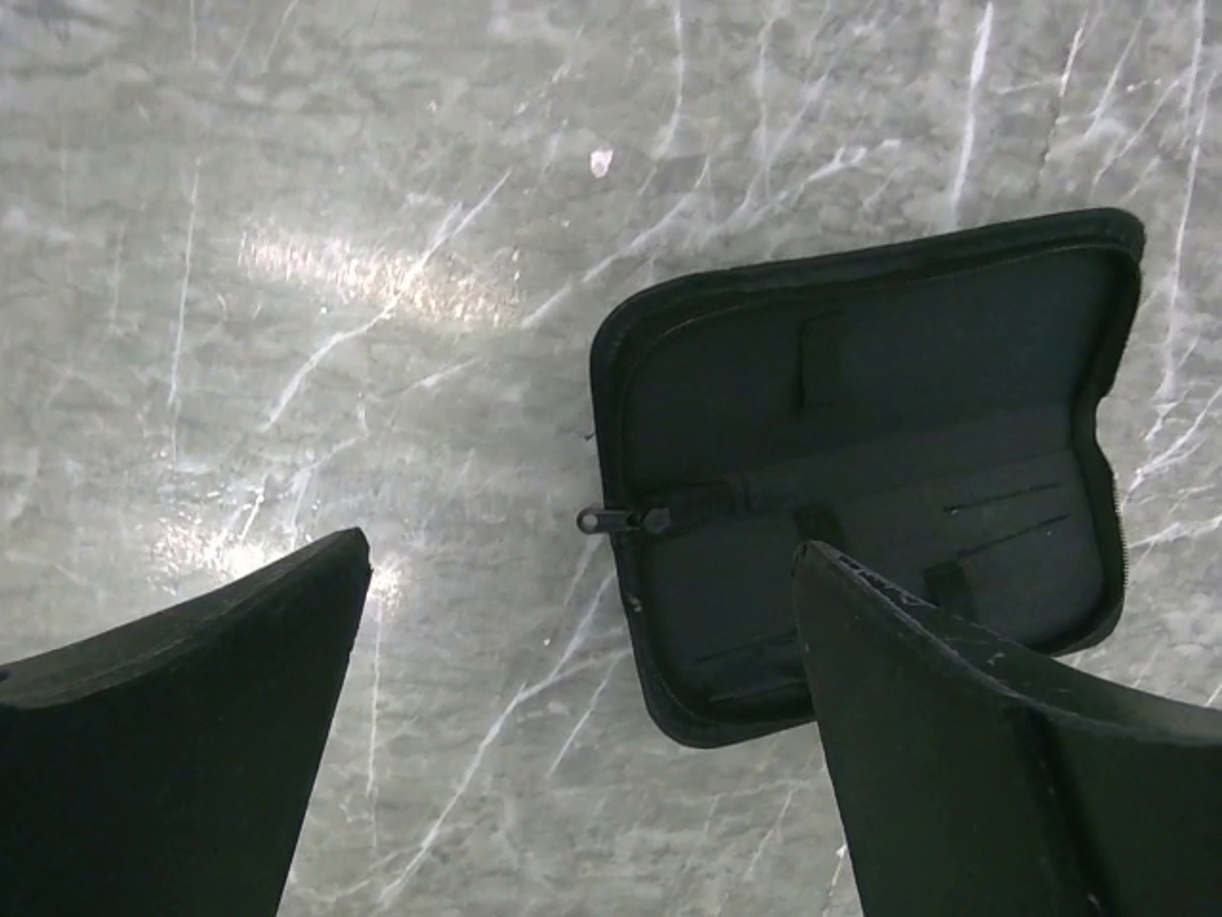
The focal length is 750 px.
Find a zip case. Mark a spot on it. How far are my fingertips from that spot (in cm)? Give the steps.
Where the fingertips would meet: at (578, 552), depth ~ 14.9 cm
Zip case: at (888, 402), depth ~ 29.7 cm
Ahead = object depth - fingertip depth = 29.7 - 14.9 = 14.8 cm
Right of the fingertips ~ 11.8 cm
Down from the fingertips ~ -4.2 cm
Total distance = sqrt(ahead**2 + right**2 + down**2) = sqrt(14.8**2 + 11.8**2 + (-4.2)**2) = 19.4 cm
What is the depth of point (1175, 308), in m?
0.328
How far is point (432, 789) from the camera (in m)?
0.306
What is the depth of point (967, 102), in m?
0.301
